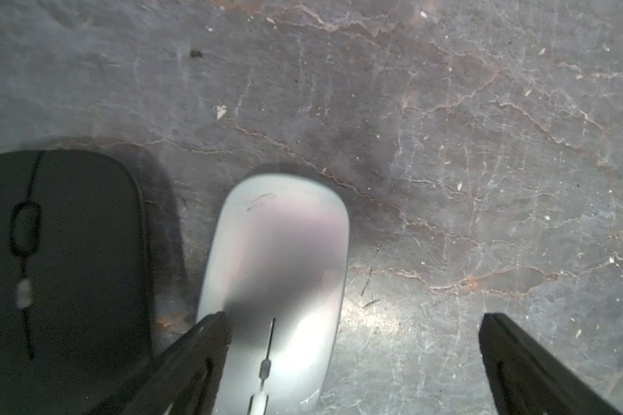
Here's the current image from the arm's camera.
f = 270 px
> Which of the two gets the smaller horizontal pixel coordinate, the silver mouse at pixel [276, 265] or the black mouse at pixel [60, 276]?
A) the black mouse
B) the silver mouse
A)
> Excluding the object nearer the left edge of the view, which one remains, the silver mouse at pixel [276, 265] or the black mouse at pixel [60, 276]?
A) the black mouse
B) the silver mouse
B)
